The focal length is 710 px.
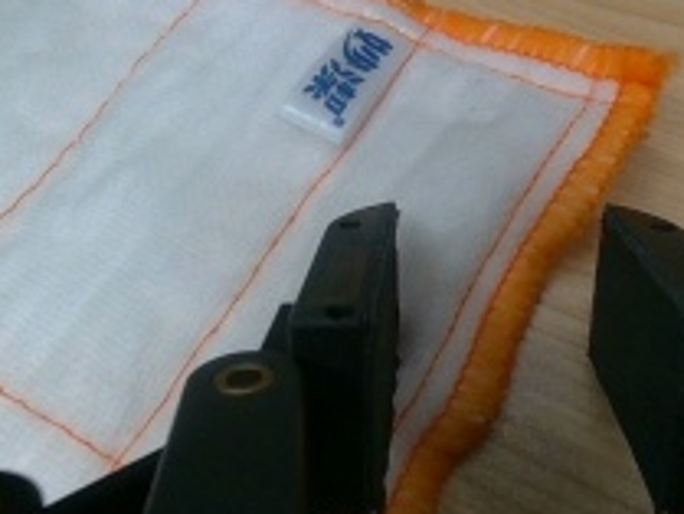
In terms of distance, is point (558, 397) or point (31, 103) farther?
point (31, 103)

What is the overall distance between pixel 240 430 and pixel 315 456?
0.049 feet

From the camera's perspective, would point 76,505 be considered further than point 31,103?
No

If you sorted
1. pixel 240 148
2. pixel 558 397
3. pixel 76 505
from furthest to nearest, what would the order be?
pixel 240 148, pixel 558 397, pixel 76 505

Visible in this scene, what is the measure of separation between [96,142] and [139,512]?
8.8 centimetres

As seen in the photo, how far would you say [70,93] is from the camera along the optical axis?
141 millimetres

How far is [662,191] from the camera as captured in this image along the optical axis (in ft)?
0.390

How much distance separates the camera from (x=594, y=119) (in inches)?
4.82

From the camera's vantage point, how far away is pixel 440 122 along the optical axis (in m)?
0.130

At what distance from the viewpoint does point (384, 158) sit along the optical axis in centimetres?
12.9

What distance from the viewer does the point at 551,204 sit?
4.67 inches

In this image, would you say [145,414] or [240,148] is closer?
[145,414]

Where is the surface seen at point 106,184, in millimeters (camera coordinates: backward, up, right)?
(-134, 13, -42)

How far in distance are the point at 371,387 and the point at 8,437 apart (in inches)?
2.74

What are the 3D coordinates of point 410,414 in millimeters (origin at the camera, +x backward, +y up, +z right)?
(-108, -24, 11)

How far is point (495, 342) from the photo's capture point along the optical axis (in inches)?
4.37

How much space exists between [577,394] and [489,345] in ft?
0.050

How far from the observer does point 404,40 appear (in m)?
0.136

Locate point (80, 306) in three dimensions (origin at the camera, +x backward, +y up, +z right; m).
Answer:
(-0.124, -0.008, -0.043)

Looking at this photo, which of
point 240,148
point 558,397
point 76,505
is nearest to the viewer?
point 76,505

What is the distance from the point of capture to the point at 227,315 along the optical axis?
119 millimetres

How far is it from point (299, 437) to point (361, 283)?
0.021 meters
